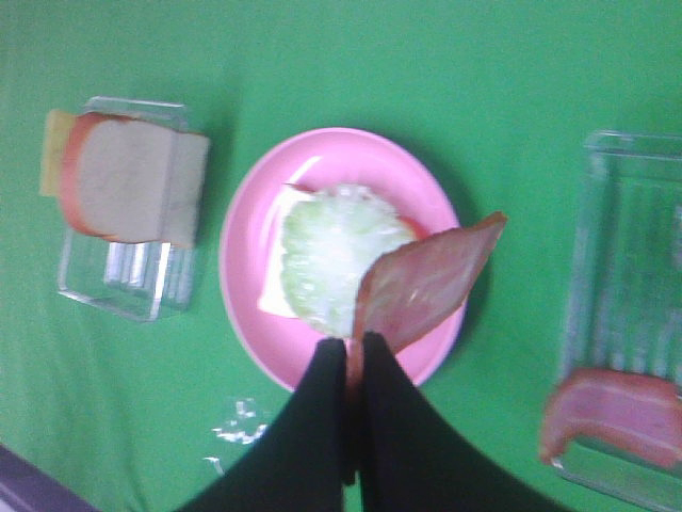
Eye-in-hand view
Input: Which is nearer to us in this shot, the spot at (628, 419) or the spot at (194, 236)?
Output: The nearer to the camera, of the spot at (628, 419) and the spot at (194, 236), is the spot at (628, 419).
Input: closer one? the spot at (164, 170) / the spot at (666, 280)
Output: Of the spot at (164, 170) and the spot at (666, 280), the one in front from the camera's view is the spot at (666, 280).
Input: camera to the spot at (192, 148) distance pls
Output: The spot at (192, 148) appears at a camera distance of 46.6 centimeters.
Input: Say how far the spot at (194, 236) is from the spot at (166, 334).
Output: The real-world distance between the spot at (194, 236) and the spot at (166, 334) is approximately 10.1 centimeters.
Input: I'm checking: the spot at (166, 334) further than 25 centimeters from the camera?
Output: Yes.
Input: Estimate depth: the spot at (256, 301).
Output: The camera sees the spot at (256, 301) at a depth of 44.5 centimeters.
